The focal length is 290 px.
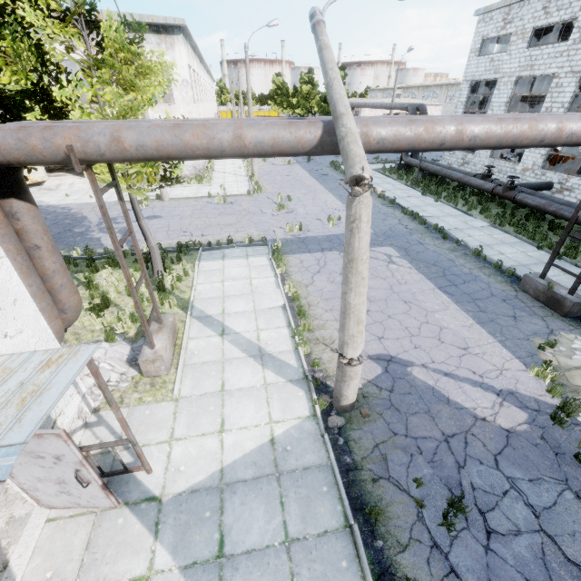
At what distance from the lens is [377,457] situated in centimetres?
553

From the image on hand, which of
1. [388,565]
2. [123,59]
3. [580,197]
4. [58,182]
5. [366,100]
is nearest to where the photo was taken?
[388,565]

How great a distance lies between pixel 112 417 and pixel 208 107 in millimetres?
46235

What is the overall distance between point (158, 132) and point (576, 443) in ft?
31.2

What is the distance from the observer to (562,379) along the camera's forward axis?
6953 millimetres

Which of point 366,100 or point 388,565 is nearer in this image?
point 388,565

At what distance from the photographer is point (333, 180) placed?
2442 cm

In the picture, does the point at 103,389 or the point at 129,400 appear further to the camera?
the point at 129,400

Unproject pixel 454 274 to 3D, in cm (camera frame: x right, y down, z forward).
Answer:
(635, -62, 1125)

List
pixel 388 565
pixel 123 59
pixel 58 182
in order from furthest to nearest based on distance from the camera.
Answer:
1. pixel 58 182
2. pixel 123 59
3. pixel 388 565

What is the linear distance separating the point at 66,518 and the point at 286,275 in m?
8.55

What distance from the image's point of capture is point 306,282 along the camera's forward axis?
10789 mm

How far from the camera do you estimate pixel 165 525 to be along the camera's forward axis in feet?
15.3

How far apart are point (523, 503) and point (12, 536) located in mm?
8213

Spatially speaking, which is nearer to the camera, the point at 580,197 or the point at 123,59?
the point at 123,59

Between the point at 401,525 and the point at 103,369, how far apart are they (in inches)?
270

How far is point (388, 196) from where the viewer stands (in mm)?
19875

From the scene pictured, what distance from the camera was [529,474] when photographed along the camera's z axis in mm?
5254

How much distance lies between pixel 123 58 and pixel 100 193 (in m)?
5.88

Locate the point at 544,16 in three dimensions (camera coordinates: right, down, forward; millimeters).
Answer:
(15626, -16856, 17891)

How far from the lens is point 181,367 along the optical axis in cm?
724

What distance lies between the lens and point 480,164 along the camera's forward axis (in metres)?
23.6

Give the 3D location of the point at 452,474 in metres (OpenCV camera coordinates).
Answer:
(2.92, 3.31, 5.23)
